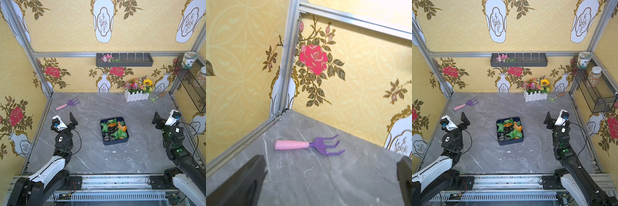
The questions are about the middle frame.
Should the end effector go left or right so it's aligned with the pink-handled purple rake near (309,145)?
left
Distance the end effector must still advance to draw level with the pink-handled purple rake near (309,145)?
24.9 cm
